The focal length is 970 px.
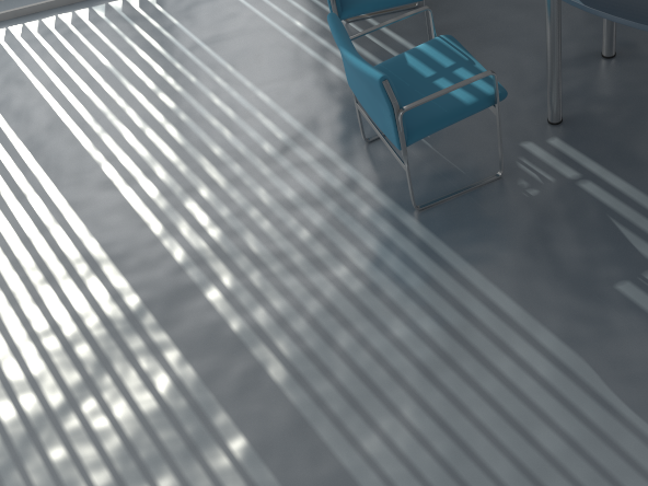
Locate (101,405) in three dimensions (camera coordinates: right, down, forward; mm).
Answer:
(-821, 599, 3561)

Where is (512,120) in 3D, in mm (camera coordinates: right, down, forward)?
(808, -524, 4188)

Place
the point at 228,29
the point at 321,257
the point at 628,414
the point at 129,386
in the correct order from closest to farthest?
the point at 628,414
the point at 129,386
the point at 321,257
the point at 228,29

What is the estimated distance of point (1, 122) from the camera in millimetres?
4881

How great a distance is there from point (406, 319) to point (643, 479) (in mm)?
982

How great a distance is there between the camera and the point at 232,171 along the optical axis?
4301 mm

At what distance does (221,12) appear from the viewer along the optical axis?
17.0ft

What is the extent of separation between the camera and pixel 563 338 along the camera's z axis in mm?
3400

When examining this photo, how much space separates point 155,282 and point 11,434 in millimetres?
810

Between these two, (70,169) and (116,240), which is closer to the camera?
(116,240)

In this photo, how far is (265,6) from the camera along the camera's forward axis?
515 cm

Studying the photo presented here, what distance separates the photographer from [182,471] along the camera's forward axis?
10.9ft

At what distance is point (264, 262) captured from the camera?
3896 mm

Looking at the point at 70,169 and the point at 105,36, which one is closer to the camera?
the point at 70,169

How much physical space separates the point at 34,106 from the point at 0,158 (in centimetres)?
38

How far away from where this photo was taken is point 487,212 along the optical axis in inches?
152

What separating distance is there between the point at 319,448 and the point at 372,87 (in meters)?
1.29

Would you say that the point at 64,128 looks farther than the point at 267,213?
Yes

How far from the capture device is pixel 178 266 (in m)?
3.97

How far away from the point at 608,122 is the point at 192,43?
7.12ft

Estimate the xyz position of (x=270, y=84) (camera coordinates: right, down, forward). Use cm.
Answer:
(-26, -77, 467)

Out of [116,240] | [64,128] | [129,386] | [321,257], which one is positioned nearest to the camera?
[129,386]

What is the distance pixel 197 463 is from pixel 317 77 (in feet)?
6.82
